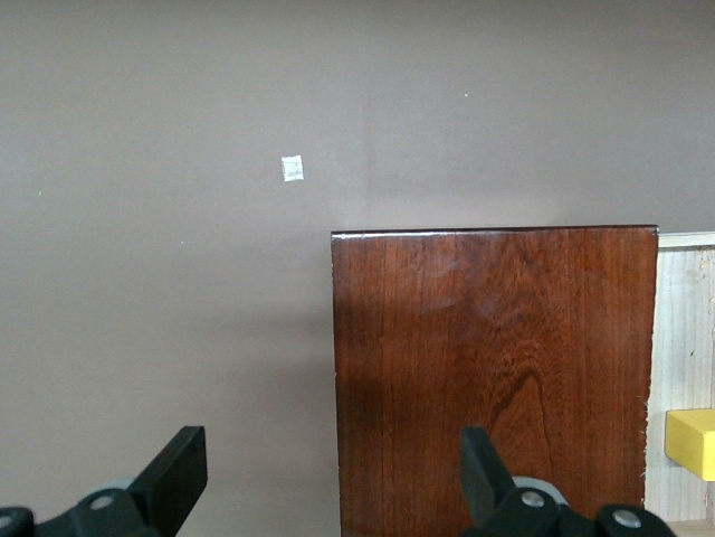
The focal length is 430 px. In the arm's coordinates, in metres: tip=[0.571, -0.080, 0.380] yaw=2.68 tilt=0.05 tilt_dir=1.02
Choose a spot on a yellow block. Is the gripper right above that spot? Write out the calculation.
Yellow block: at (688, 427)
Where the gripper would land: (348, 323)
Offset right in the image ≈ 0.327 m
Offset up in the image ≈ -0.129 m
Image right, in the arm's axes = (cos(yaw), sin(yaw)) = (cos(2.68), sin(2.68)) = (-0.895, 0.445)
Image up, in the arm's axes = (-sin(yaw), cos(yaw)) = (-0.445, -0.895)
Move = offset right · image right + offset up · image up = 0.327 · (-0.895, 0.445) + (-0.129) · (-0.445, -0.895) = (-0.235, 0.261) m
New position = tip + move = (0.571, -0.080) + (-0.235, 0.261) = (0.336, 0.181) m
Distance to move = √((-0.235)² + 0.261²) = 0.351 m
Lined up (within 0.02 m)? 0.351 ≥ 0.02, so no
